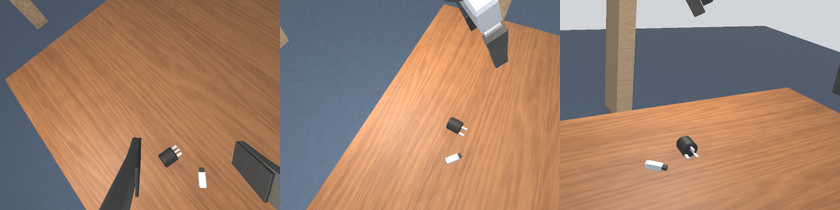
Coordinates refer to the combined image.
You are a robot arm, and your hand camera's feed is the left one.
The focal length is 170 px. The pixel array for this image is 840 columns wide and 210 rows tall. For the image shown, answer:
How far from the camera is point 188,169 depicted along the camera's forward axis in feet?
1.444

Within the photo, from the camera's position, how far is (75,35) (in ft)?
2.071

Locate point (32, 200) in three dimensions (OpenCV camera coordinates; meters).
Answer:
(-0.828, 0.730, 1.274)

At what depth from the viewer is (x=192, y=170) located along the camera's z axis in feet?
1.439

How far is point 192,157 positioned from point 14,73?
679 mm

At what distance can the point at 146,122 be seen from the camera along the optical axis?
1.621ft

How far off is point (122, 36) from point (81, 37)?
15.9cm

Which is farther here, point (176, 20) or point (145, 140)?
point (176, 20)

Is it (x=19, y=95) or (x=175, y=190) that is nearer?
(x=175, y=190)

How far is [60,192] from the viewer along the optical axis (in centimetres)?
126.3

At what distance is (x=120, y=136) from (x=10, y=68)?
180.1cm

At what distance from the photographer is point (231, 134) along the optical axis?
45.2 centimetres

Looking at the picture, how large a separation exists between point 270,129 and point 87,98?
21.20 inches

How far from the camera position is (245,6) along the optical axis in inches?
22.41

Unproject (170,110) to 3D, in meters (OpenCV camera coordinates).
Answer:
(0.092, 0.016, 0.495)

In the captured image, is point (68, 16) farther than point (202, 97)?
Yes

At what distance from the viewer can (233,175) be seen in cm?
42.3
